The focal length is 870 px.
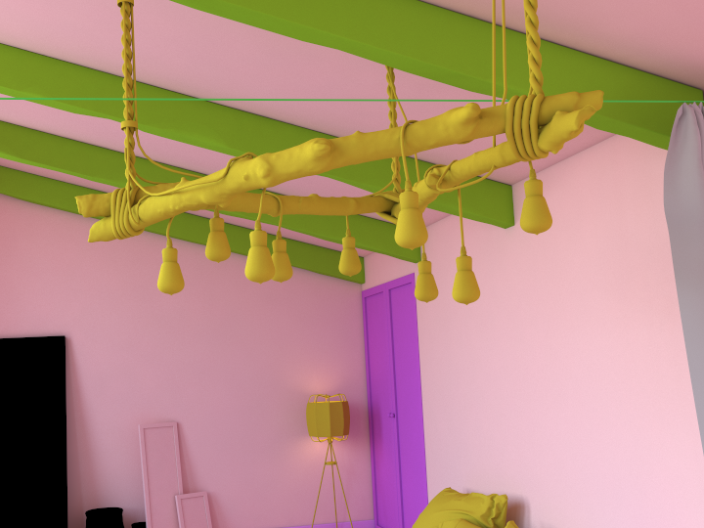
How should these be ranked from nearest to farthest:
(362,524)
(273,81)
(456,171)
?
(456,171) < (273,81) < (362,524)

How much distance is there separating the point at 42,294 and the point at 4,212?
918 millimetres

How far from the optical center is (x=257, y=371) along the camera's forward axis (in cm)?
912

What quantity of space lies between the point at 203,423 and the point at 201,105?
4.32 m

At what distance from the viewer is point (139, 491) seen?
8.63 meters

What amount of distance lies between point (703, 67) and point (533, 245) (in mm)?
2005

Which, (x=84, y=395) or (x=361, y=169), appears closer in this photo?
(x=361, y=169)

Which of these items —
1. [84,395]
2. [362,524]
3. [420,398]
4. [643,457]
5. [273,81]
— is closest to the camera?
[643,457]

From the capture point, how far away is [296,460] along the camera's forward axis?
9.11 metres

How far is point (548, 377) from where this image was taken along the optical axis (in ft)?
18.4

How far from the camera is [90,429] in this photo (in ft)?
28.1

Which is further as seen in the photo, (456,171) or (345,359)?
(345,359)

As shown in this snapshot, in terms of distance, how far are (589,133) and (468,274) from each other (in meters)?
2.11

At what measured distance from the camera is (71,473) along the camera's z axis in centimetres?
847

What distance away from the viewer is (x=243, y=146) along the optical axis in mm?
5590

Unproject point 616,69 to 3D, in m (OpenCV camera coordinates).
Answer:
(1.20, -0.88, 4.05)

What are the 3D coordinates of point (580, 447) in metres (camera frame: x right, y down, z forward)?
(1.37, 1.10, 5.26)

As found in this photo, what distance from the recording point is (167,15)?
4.44m

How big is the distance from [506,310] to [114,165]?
3.41 metres

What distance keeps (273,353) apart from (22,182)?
10.2 ft

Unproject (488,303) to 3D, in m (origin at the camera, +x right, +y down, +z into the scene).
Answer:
(1.00, 0.29, 6.46)

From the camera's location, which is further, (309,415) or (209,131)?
(309,415)

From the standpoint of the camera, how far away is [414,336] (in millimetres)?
8038
